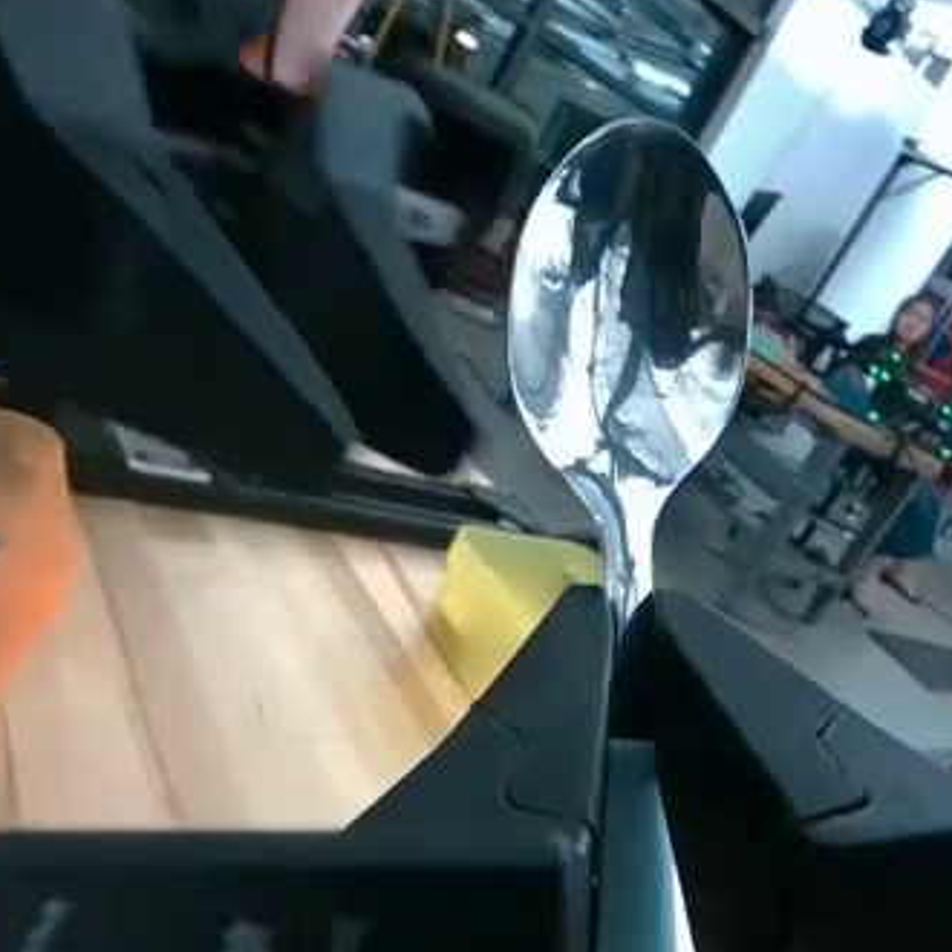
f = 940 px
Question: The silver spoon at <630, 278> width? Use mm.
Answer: 28 mm

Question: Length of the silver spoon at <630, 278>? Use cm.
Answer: 5.8 cm

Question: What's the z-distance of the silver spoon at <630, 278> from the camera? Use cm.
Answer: 11.1 cm

